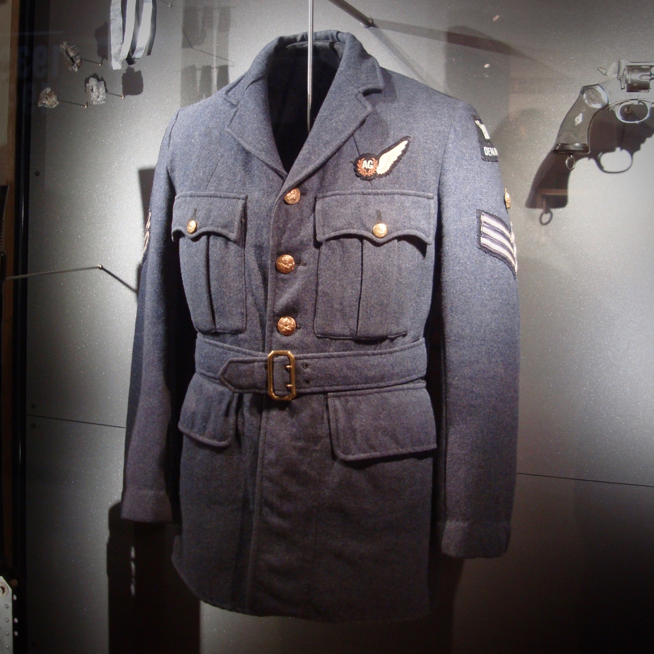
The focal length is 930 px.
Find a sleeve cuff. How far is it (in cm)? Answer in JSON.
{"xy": [474, 538], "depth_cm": 121.1}
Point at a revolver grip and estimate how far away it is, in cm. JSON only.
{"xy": [580, 120], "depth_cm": 140.9}
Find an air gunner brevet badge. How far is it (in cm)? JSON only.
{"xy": [380, 161], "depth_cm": 123.7}
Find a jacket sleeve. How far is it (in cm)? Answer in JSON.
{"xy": [477, 346], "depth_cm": 122.1}
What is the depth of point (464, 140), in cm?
125.2
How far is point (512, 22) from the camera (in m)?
1.458
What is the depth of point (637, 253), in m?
1.443
